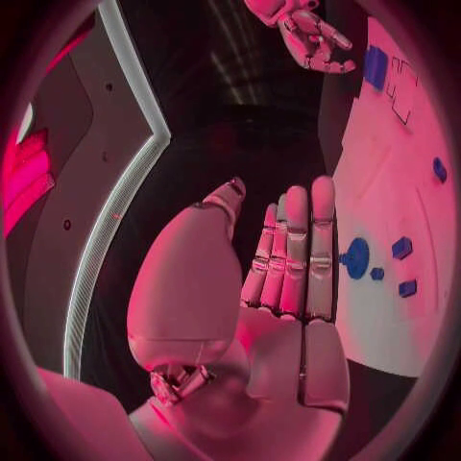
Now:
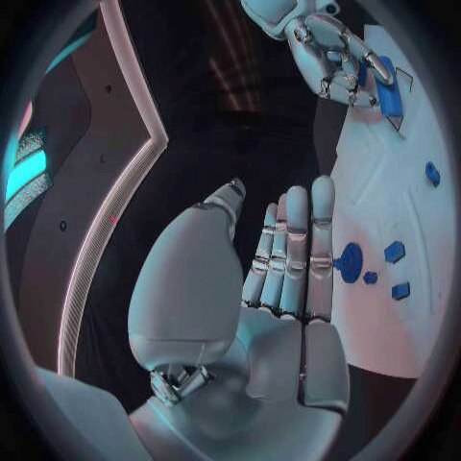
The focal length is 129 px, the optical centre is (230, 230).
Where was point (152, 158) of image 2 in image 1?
[154, 155]
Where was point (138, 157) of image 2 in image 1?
[141, 154]
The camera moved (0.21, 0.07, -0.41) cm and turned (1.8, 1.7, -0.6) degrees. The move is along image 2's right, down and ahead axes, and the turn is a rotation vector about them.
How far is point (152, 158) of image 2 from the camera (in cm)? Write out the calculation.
In image 1: (154, 155)
Lens distortion: too large to triangulate
Estimated depth ≈ 129.4 cm
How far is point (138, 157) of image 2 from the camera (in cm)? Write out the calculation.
In image 1: (141, 154)
Lens distortion: too large to triangulate
Estimated depth ≈ 116.4 cm
